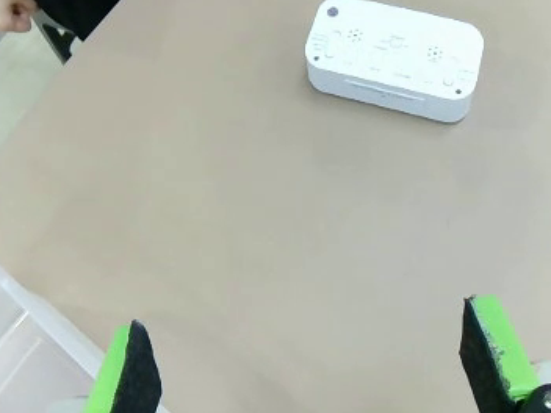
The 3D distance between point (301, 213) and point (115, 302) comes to 6.7 inches.
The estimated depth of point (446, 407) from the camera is 15.5 inches.
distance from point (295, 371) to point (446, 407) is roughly 4.6 inches
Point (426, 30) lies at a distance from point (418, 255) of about 6.9 inches.
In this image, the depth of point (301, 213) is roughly 17.6 inches.
